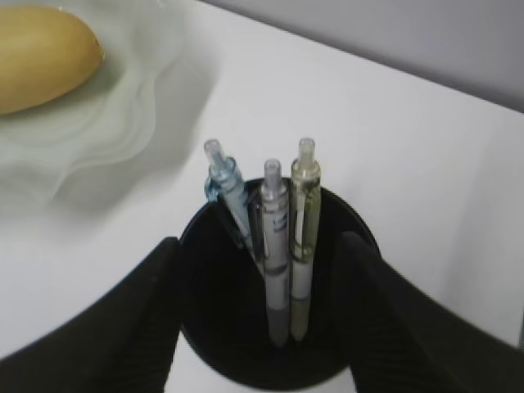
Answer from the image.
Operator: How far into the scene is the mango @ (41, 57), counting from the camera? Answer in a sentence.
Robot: Measured from the camera, the mango @ (41, 57) is 248mm away.
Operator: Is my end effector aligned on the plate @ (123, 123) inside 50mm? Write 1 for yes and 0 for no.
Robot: 0
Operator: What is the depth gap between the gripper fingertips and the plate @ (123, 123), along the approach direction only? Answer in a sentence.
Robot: Along the tool axis, the plate @ (123, 123) sits beyond the tool tip by 171mm.
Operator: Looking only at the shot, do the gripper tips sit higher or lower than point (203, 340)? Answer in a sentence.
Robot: The gripper tips are higher in the shot.
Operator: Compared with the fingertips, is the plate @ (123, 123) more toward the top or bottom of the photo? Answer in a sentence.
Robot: The plate @ (123, 123) is closer to the top edge than the fingertips.
